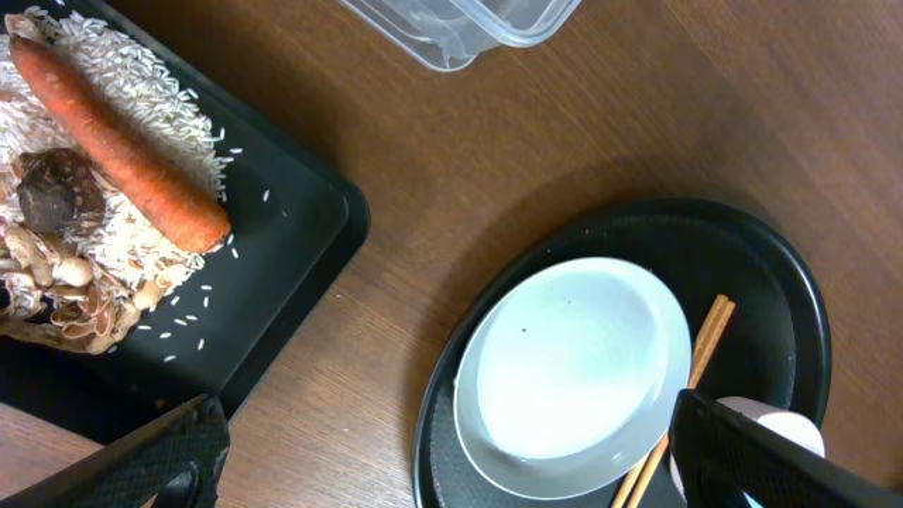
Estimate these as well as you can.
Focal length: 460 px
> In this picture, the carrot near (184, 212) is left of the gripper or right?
Left for the carrot near (184, 212).
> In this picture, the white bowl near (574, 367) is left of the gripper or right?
Right for the white bowl near (574, 367).
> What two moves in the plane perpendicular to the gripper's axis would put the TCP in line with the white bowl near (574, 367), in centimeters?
Move 9.2 cm right and 15.4 cm down.
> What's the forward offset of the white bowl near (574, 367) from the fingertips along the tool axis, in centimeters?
Around 20.1 cm to go.
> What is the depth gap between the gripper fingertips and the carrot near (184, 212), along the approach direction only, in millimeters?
The carrot near (184, 212) is 142 mm ahead.
